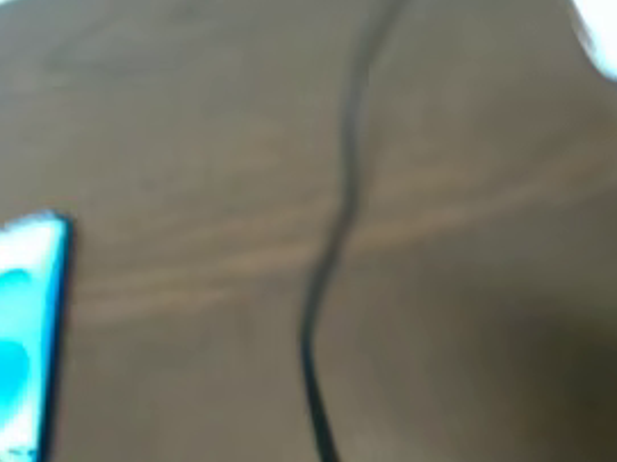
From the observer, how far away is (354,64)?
1.436ft

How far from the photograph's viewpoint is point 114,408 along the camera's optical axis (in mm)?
360

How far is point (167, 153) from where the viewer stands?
1.480 feet

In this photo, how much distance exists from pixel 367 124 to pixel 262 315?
4.81 inches

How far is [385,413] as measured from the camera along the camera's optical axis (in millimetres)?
308

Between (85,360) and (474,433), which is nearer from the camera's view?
(474,433)

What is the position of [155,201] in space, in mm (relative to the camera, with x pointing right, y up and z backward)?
(-86, 16, -432)

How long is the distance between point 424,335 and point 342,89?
169mm

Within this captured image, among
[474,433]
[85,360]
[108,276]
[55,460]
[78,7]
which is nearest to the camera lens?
[474,433]

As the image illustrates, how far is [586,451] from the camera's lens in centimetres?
26.9

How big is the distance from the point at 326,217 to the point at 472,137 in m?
0.09

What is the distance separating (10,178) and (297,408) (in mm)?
275

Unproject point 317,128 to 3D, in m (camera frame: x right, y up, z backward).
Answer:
(0.006, 0.057, -0.418)

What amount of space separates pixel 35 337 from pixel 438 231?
0.21 metres

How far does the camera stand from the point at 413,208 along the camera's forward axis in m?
0.36

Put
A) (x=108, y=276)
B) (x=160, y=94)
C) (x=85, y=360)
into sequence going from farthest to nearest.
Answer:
(x=160, y=94)
(x=108, y=276)
(x=85, y=360)

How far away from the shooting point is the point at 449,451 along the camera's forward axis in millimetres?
288

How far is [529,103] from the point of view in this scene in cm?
37.4

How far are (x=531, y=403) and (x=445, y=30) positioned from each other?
231 millimetres

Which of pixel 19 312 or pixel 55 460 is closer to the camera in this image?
pixel 55 460

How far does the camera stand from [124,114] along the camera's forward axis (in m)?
0.49

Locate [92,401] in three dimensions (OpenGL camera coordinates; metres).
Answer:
(-0.106, -0.084, -0.367)
